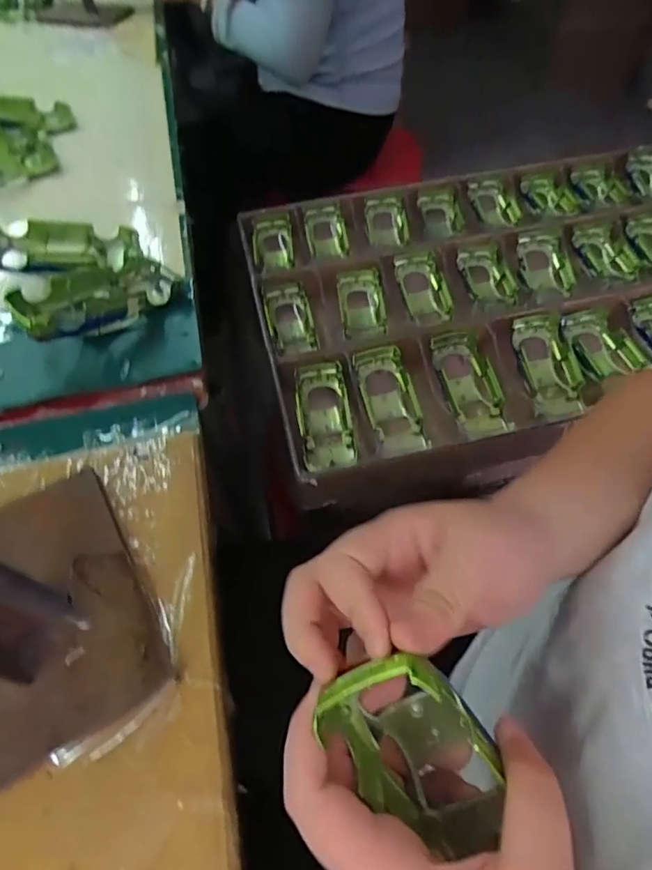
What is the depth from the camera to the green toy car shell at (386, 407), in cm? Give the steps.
Edge pixels: (373, 348), (406, 454)
Real size across the line of sight ≈ 11.7 cm
Apparent size = √((406 - 373)² + (454 - 348)²) = 111 px
Focal length ≈ 500 px
Distance = focal length · real size / apparent size = 500 · 11.7 / 111 = 52.7 cm
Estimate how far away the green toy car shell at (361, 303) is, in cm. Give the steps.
Edge pixels: (357, 270), (366, 337)
Real size across the line of sight ≈ 8.4 cm
Apparent size = √((366 - 357)² + (337 - 270)²) = 68 px
Distance = focal length · real size / apparent size = 500 · 8.4 / 68 = 61.8 cm
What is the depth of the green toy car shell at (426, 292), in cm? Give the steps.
Edge pixels: (411, 255), (436, 324)
Real size across the line of sight ≈ 9.2 cm
Apparent size = √((436 - 411)² + (324 - 255)²) = 73 px
Distance = focal length · real size / apparent size = 500 · 9.2 / 73 = 63.0 cm
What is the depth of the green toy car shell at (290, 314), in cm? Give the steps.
Edge pixels: (281, 284), (298, 353)
Real size across the line of sight ≈ 8.8 cm
Apparent size = √((298 - 281)² + (353 - 284)²) = 71 px
Distance = focal length · real size / apparent size = 500 · 8.8 / 71 = 62.0 cm
